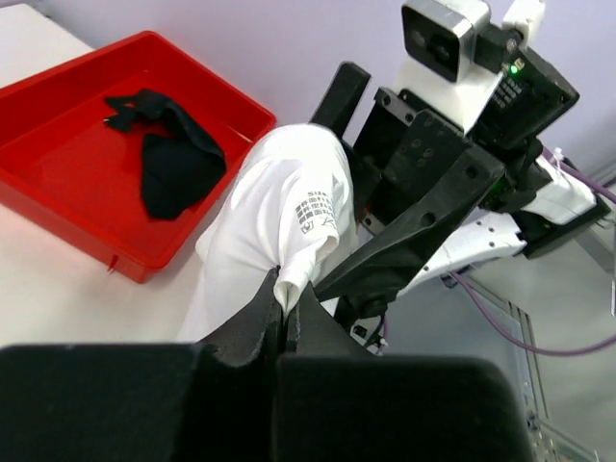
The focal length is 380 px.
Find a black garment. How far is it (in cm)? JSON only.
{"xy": [185, 166], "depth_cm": 59.4}
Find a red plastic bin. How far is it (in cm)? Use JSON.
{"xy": [69, 168], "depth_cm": 53.6}
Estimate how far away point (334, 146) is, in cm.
20.2
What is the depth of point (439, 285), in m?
0.856
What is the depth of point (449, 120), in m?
0.223
